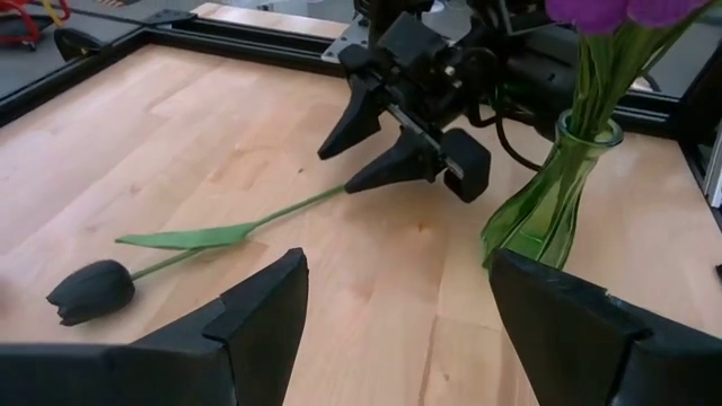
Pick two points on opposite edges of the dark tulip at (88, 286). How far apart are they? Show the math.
True span ≈ 3.3 cm
Opposite edges: (80, 270), (103, 315)
Span in pixels = sqrt((103 - 80)^2 + (315 - 270)^2) = 51 px
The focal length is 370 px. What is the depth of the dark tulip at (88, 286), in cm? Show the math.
Depth = focal length * true span / span in pixels = 370 * 3.3 / 51 = 23.9 cm
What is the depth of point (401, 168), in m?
0.31
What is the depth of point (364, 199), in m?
0.34
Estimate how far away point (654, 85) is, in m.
0.48
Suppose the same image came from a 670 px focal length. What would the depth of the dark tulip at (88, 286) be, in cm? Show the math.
Depth = focal length * true span / span in pixels = 670 * 3.3 / 51 = 43.4 cm
